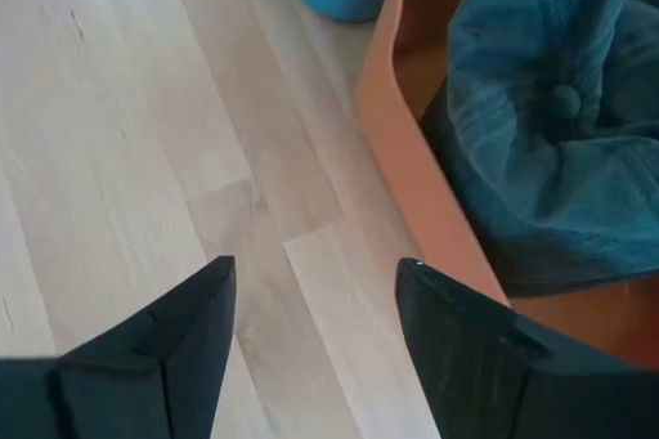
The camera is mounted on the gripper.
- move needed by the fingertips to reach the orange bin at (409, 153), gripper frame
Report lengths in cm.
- Estimate: 6.1 cm right, 0.6 cm up and 13.4 cm forward.
